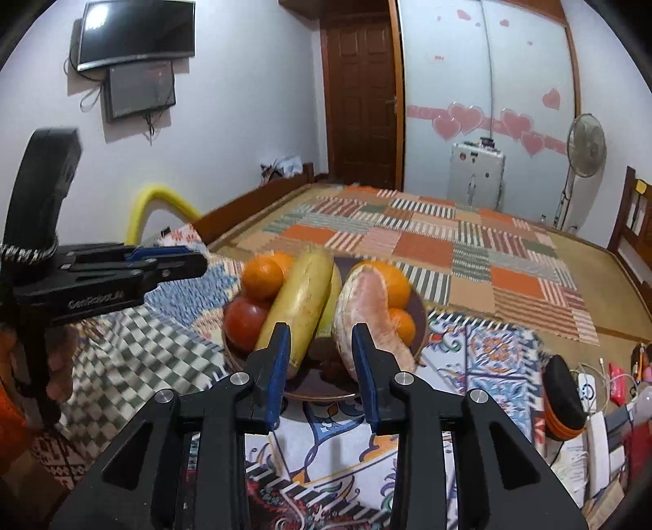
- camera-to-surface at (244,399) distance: 7.2 cm
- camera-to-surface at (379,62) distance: 182.7 cm
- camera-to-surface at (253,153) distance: 175.3 cm
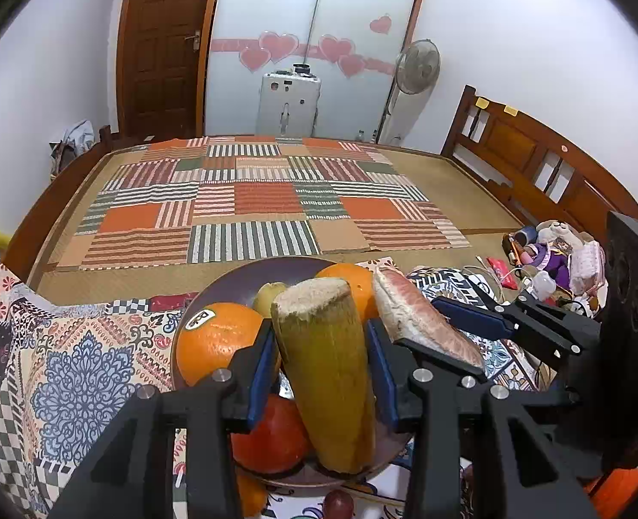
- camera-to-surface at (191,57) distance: 158.8 cm
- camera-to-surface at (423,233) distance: 72.5 cm
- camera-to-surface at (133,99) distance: 163.7 cm
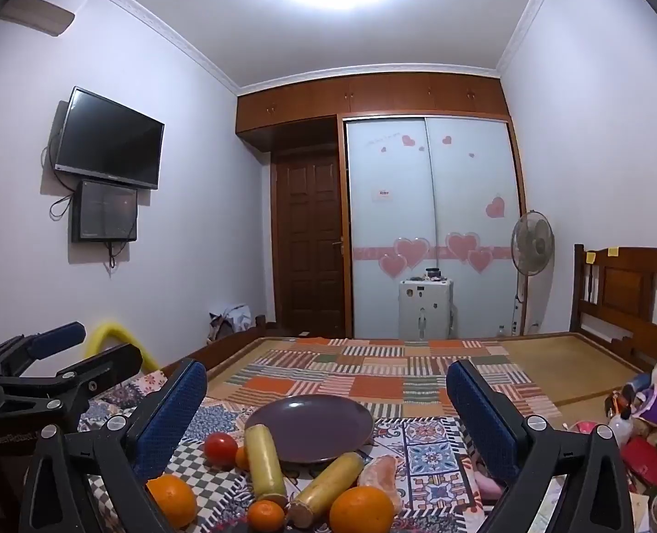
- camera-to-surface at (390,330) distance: 225.6 cm
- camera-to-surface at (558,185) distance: 136.9 cm
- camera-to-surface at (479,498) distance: 20.5 cm
